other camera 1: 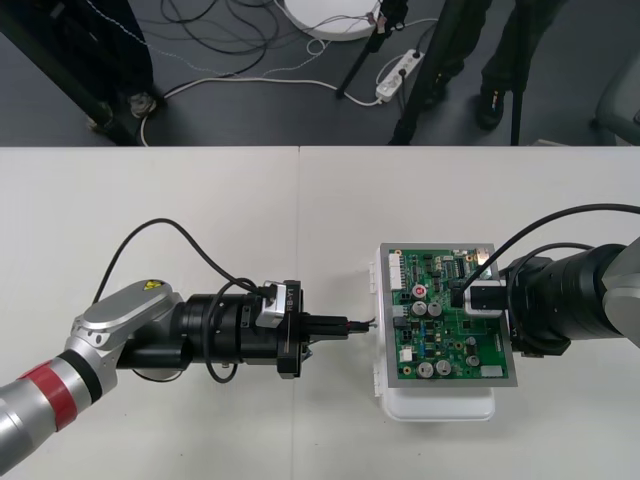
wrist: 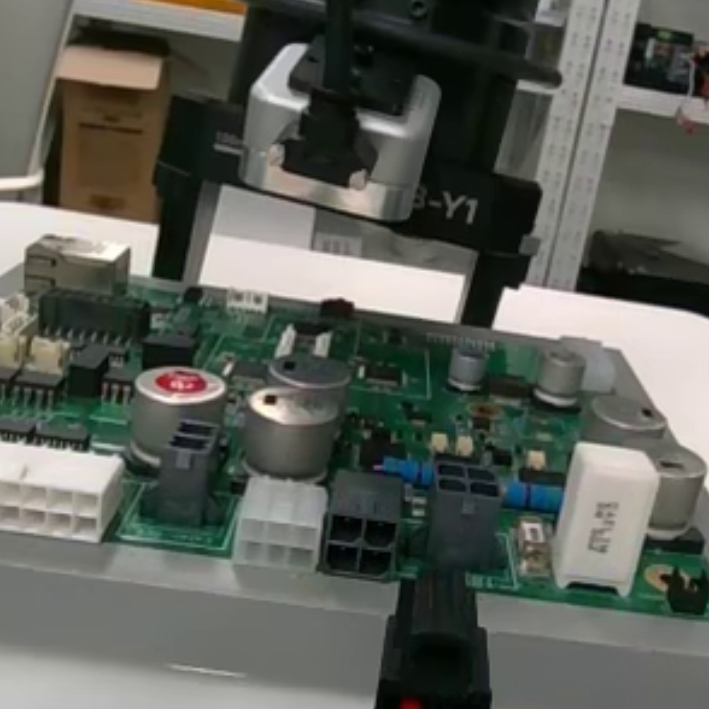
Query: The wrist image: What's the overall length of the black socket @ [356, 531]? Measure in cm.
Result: about 1.9 centimetres
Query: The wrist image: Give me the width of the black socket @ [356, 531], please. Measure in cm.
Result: about 1.3 centimetres
